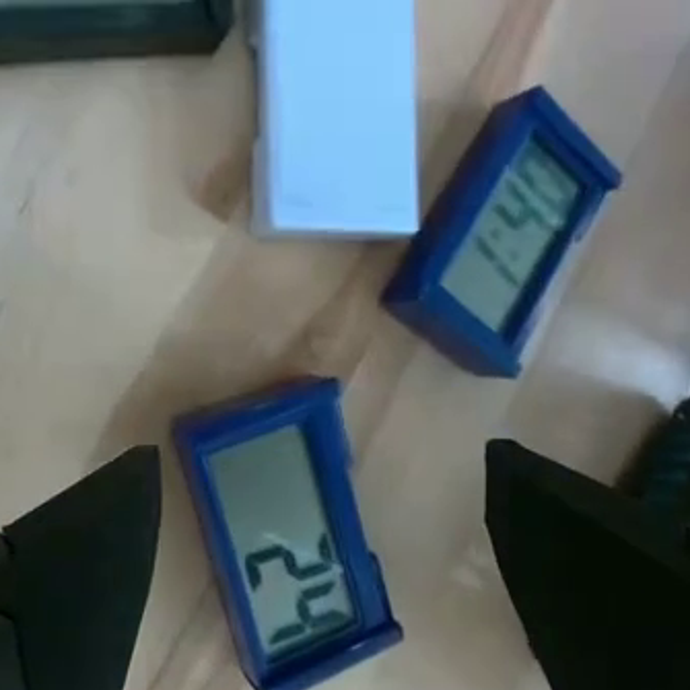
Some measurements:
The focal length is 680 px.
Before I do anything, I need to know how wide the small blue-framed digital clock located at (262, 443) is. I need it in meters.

0.033

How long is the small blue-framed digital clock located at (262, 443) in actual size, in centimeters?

6.2

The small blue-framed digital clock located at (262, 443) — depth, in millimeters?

140

